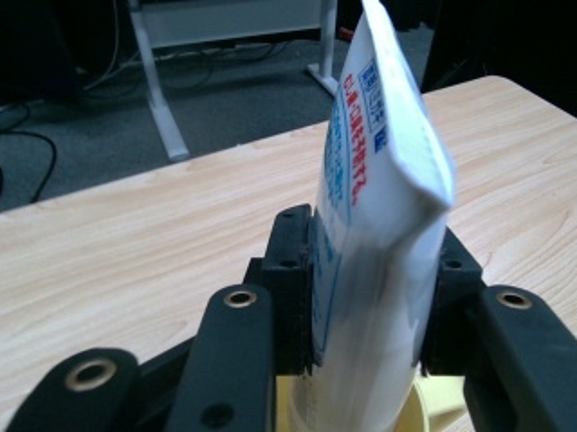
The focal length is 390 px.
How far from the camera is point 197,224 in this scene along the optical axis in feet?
1.14

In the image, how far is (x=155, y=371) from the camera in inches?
2.65

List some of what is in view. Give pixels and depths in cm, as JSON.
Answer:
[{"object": "white tube", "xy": [379, 224], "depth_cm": 5.8}]

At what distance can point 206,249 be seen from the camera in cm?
32.9

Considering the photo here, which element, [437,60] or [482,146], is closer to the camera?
[482,146]

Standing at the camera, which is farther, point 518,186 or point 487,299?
point 518,186

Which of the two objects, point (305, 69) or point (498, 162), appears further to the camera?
point (305, 69)

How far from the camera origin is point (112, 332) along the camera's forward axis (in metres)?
0.28

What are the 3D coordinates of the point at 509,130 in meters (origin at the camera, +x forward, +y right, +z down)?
(0.457, 0.269, -0.105)

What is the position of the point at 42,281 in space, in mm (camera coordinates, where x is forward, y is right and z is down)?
(306, -184, 49)

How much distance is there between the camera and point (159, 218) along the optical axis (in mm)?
352

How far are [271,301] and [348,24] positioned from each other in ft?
7.64

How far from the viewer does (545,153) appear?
42.6 centimetres

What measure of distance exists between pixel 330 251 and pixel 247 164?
0.34 metres

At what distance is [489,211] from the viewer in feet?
1.19

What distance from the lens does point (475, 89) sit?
523 millimetres

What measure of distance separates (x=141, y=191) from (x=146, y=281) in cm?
10.4

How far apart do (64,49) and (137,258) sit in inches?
48.72
